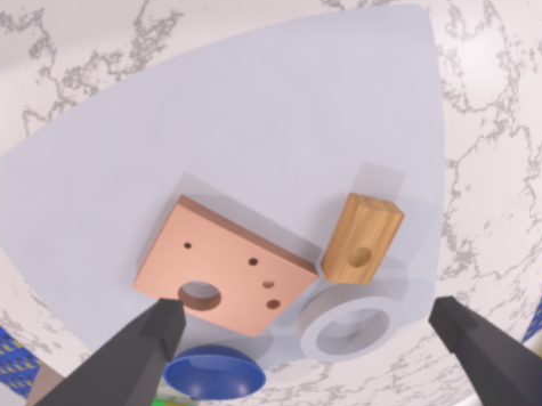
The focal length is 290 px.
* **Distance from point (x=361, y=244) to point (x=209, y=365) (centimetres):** 22
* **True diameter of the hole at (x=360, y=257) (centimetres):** 2
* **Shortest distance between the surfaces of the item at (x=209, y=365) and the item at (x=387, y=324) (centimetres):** 4
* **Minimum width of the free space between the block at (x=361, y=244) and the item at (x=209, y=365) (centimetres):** 11
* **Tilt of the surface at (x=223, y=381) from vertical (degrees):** 46
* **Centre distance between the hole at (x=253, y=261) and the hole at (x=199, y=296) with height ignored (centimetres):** 6
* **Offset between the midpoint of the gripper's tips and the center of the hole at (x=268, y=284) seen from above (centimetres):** 8
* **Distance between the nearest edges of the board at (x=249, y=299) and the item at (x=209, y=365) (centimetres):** 2
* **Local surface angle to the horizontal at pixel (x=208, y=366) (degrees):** 2
